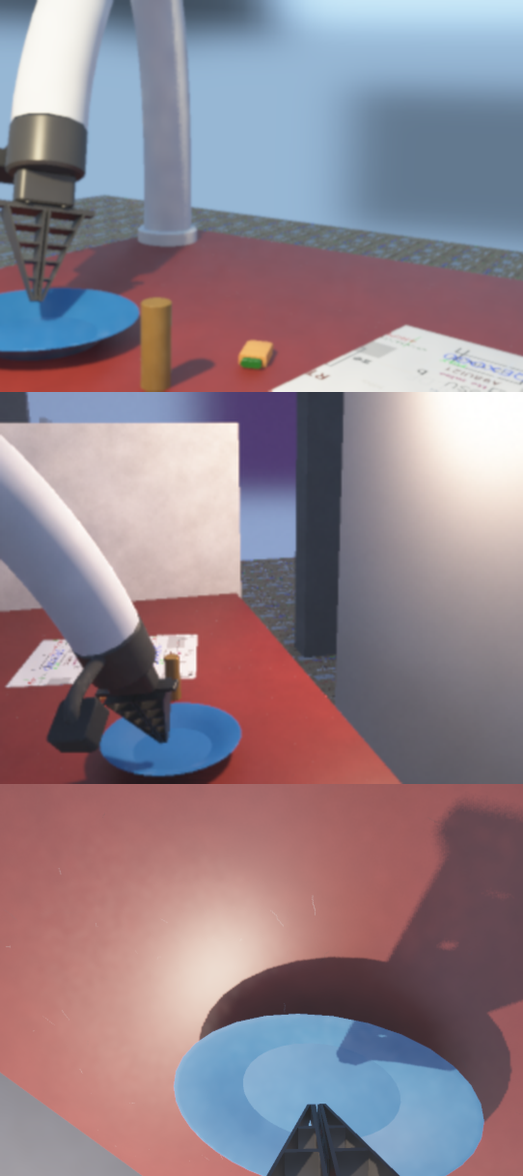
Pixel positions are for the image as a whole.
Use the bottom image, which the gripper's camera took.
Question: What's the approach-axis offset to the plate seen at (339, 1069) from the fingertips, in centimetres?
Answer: 1.8 cm

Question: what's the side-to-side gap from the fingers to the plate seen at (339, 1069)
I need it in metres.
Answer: right by 0.014 m

